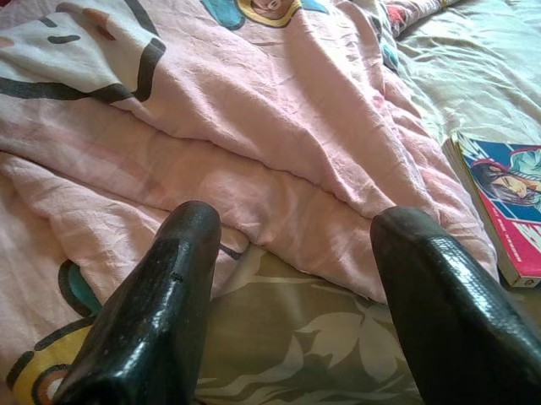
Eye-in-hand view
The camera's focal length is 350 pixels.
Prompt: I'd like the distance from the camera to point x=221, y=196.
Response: 216 mm.

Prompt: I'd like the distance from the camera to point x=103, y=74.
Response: 201 mm.

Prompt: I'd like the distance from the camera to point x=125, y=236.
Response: 181 mm.

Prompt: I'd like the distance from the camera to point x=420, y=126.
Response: 318 mm.

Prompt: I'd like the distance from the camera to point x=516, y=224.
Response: 268 mm.

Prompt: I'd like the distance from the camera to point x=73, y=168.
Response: 188 mm.

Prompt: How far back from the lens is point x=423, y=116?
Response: 369 mm.

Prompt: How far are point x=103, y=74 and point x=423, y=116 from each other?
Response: 316 mm.

